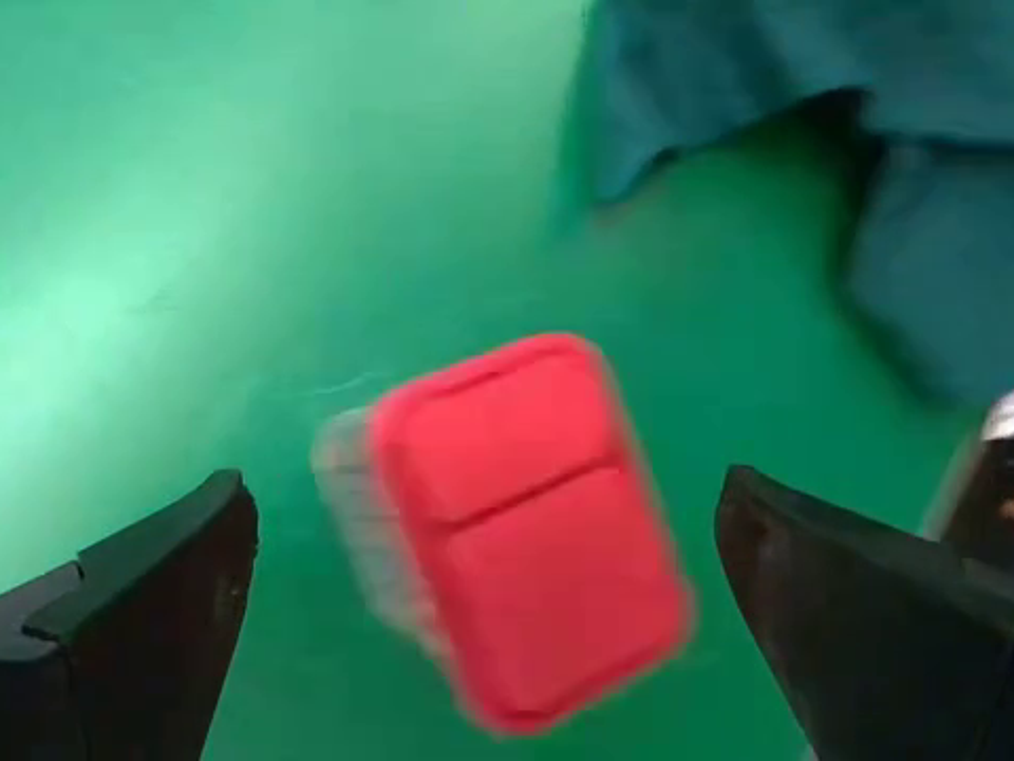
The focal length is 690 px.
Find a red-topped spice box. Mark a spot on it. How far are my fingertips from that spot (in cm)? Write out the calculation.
Where the fingertips would meet: at (485, 505), depth ~ 11.0 cm
Red-topped spice box: at (522, 527), depth ~ 12.3 cm
Ahead = object depth - fingertip depth = 12.3 - 11.0 = 1.3 cm
Right of the fingertips ~ 0.8 cm
Down from the fingertips ~ 0.6 cm
Straight-line distance = sqrt(ahead**2 + right**2 + down**2) = sqrt(1.3**2 + 0.8**2 + 0.6**2) = 1.6 cm
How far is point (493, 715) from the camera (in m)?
0.121
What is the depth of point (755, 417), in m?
0.238
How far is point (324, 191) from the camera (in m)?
0.203
